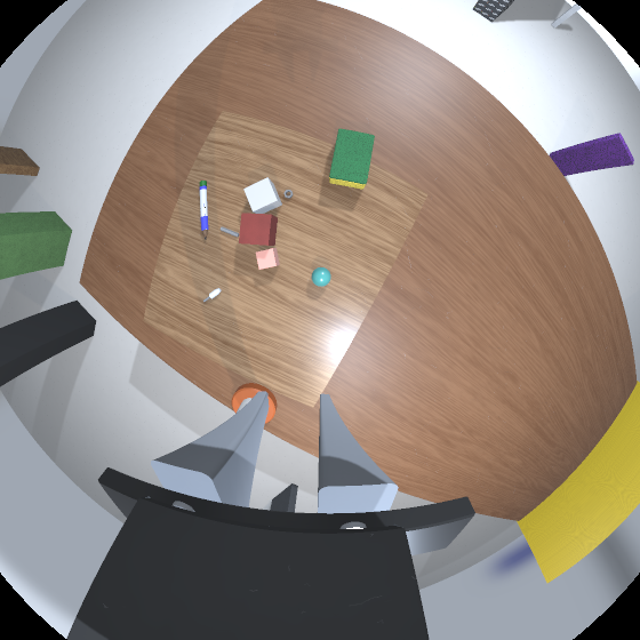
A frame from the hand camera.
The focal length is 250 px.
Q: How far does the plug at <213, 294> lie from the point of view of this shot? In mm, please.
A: 411
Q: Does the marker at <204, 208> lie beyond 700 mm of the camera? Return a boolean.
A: false
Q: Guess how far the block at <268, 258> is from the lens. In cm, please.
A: 37.4
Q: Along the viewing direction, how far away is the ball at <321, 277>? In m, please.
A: 0.377
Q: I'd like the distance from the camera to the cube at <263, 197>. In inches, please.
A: 13.3
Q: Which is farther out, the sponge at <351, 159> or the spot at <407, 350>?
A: spot at <407, 350>
